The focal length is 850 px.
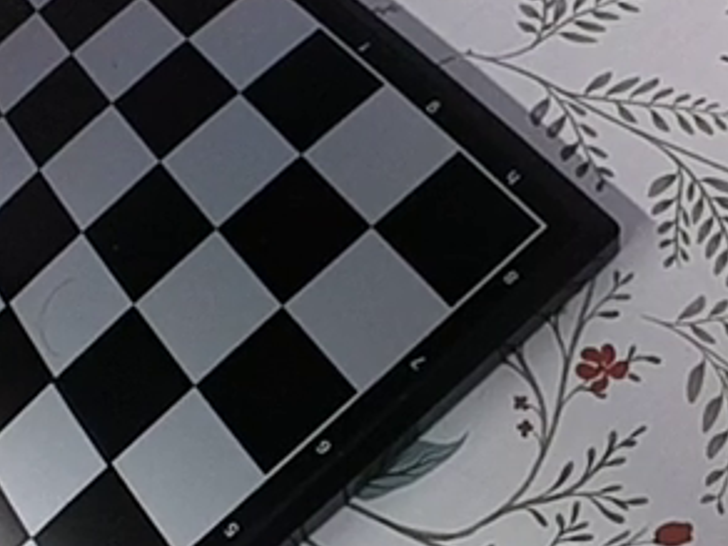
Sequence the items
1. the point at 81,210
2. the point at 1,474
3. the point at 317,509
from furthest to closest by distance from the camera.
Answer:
the point at 81,210 → the point at 1,474 → the point at 317,509

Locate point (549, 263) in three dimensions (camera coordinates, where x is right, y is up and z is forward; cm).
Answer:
(4.7, 0.3, 21.2)

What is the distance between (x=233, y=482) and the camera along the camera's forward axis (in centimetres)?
21.0

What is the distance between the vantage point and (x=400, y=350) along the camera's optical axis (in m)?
0.212

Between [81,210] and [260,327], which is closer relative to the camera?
[260,327]

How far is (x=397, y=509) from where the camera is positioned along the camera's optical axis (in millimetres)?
214

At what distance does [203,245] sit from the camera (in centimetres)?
23.5

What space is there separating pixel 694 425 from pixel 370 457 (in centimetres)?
8.3

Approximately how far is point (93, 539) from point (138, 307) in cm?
6.5

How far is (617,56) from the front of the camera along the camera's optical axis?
0.247 metres

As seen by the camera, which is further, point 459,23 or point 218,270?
point 459,23

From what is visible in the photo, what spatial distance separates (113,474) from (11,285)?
0.071 meters

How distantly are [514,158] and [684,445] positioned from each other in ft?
0.287

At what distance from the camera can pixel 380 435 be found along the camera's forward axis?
20.6 centimetres

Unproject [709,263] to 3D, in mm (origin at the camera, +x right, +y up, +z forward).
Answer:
(94, 3, 218)

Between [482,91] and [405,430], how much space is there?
108 millimetres

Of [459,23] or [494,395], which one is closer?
[494,395]

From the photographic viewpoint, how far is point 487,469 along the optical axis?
0.698 feet

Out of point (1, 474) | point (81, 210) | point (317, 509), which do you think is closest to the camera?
point (317, 509)

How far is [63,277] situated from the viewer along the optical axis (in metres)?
0.242

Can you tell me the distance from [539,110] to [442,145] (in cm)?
3.7

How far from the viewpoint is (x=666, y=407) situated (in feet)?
0.681

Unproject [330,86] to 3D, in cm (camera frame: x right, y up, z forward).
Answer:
(-1.0, 5.4, 24.4)
